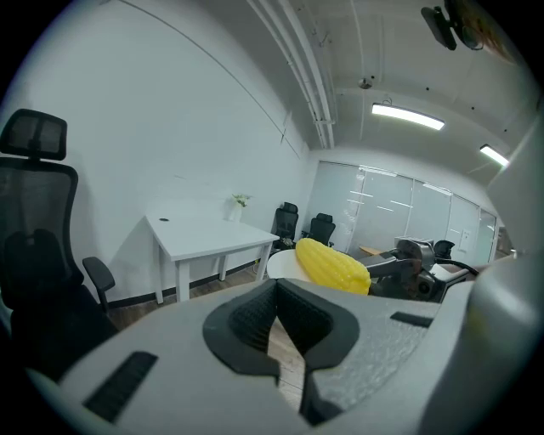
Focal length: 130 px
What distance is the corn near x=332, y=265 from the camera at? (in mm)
145 millimetres
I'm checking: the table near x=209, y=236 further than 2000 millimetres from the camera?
No
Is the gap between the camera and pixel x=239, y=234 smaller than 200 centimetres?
Yes
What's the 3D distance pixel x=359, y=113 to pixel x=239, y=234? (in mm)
3548 millimetres
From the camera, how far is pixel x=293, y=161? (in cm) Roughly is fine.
239 centimetres
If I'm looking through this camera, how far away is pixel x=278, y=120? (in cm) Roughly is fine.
164 centimetres
